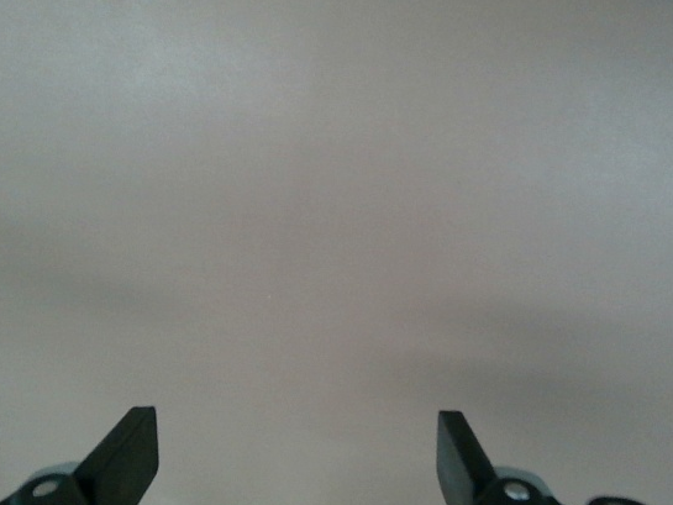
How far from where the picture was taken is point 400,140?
0.506m

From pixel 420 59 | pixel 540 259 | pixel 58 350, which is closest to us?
pixel 420 59

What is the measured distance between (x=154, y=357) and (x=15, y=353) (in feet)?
0.573

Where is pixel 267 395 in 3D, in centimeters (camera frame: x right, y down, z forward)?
(-8.2, 17.0, 56.8)

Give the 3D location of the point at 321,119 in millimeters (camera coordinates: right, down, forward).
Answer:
(-16, -142, 506)

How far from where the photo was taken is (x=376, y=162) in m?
0.512

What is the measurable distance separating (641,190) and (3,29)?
70.4 centimetres

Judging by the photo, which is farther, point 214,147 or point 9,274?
point 9,274

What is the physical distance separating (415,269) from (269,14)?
312 mm

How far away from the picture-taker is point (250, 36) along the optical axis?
0.493 m

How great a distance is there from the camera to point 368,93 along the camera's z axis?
49.9 cm

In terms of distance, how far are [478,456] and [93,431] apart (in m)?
0.602

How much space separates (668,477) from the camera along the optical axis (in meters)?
0.559

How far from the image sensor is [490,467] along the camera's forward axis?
0.117 m

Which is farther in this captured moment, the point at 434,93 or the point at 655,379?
the point at 655,379

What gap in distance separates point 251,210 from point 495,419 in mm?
371

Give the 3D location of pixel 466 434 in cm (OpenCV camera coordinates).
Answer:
(3.6, 5.0, 13.1)

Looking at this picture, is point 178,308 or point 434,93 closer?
point 434,93

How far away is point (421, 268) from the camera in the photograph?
0.531 metres

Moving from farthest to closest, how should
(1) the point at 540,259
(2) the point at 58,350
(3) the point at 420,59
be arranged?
(2) the point at 58,350, (1) the point at 540,259, (3) the point at 420,59

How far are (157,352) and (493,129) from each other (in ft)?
1.496

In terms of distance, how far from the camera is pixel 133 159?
52.4cm

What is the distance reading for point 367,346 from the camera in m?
0.551
